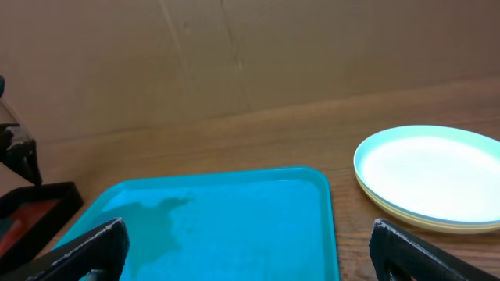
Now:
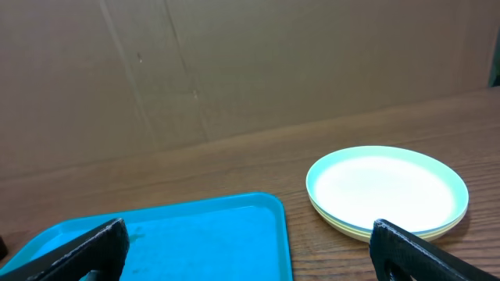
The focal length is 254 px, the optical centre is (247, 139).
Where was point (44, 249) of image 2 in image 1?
[112, 203]
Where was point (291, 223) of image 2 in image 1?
[336, 200]
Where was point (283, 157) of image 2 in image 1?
[329, 132]
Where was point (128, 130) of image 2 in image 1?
[175, 99]
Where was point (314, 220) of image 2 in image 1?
[360, 198]
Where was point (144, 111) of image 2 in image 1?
[190, 80]
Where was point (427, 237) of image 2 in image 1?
[484, 228]
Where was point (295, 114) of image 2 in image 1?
[343, 86]
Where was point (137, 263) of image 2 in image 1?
[190, 223]
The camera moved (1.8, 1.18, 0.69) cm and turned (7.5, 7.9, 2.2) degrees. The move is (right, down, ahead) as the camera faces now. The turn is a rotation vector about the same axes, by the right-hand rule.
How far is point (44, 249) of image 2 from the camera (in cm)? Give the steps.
Same point in image 1: (112, 203)
Lens distortion: small
Without the rotation = (112, 203) rotated by (-7.5, -7.9, -2.2) degrees = (59, 254)
Disparity in x = 59 - 44 = 15 px
Pixels from centre = 59 - 247 = -188 px
Depth = (focal length * move right - pixels from centre * move ahead) / disparity = (254 * 1.8 - (-188) * 0.69) / 15 = (457.2 - (-129.72)) / 15 = 586.92 / 15 = 39.1 cm
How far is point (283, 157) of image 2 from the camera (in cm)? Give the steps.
Same point in image 1: (329, 132)
Lens distortion: small
Without the rotation = (329, 132) rotated by (-7.5, -7.9, -2.2) degrees = (292, 163)
Disparity in x = 292 - 283 = 9 px, too small to triangulate
Estimated depth ≈ 49.2 cm
